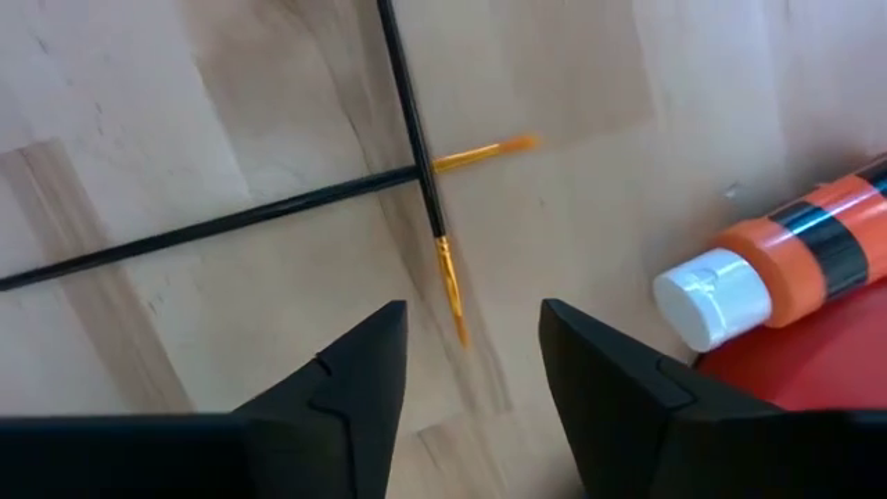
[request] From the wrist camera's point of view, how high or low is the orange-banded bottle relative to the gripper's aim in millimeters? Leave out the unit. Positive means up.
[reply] 6
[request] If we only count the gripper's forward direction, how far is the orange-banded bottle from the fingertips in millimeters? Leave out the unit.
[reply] 26
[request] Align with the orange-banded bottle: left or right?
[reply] right
